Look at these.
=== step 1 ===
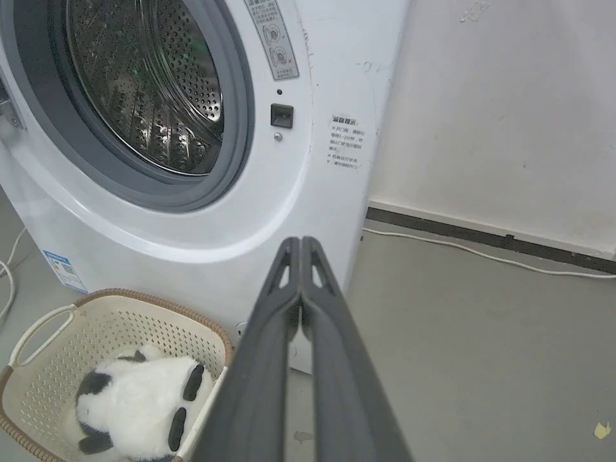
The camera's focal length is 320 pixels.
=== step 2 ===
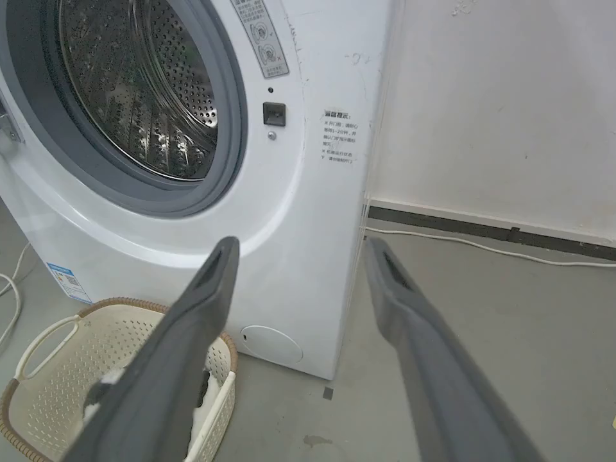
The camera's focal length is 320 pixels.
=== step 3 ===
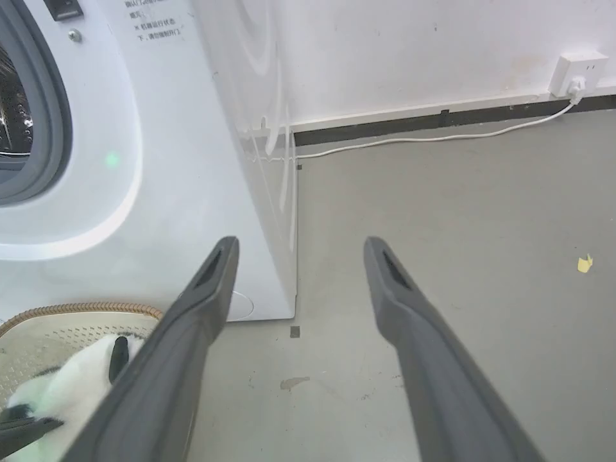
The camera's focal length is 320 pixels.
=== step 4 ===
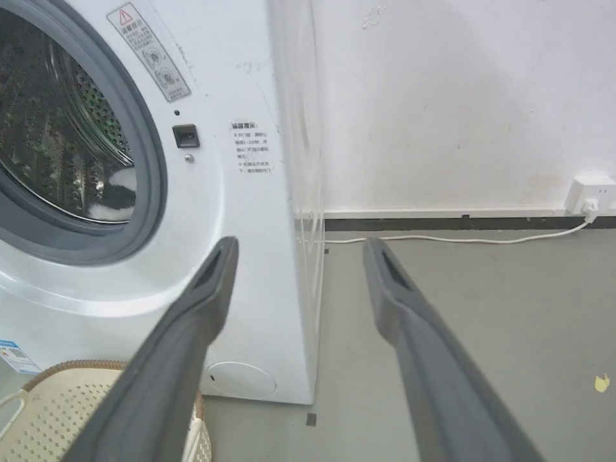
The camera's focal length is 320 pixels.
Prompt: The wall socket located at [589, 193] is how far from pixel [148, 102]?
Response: 1011 mm.

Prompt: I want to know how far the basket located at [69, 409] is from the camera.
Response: 497 mm.

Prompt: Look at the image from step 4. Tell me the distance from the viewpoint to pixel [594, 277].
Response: 744 mm.

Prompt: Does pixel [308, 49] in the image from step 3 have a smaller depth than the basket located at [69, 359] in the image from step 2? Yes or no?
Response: No.

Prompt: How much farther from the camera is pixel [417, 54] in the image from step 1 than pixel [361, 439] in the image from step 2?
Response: 163 mm.

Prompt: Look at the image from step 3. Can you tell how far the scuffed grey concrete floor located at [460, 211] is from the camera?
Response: 661 mm.

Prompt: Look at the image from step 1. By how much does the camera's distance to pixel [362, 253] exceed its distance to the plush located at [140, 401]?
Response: 439 mm.

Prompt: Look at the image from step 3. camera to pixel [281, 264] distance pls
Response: 424 mm.

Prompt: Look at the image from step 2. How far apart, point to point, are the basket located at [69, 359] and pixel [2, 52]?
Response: 458 mm.

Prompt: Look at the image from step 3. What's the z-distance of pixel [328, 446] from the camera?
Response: 425 mm.

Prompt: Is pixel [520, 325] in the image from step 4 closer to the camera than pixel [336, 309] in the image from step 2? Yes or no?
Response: No.

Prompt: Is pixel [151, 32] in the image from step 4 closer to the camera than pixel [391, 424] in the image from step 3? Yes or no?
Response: Yes.

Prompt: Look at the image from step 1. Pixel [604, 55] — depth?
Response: 591 mm.

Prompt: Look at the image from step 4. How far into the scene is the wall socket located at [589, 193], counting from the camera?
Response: 808 mm.

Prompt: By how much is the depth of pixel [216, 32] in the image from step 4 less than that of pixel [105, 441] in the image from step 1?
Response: 218 mm.

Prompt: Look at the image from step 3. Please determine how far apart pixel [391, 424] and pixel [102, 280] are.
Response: 448 mm.

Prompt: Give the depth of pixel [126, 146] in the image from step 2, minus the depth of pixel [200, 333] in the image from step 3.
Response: 435 mm.

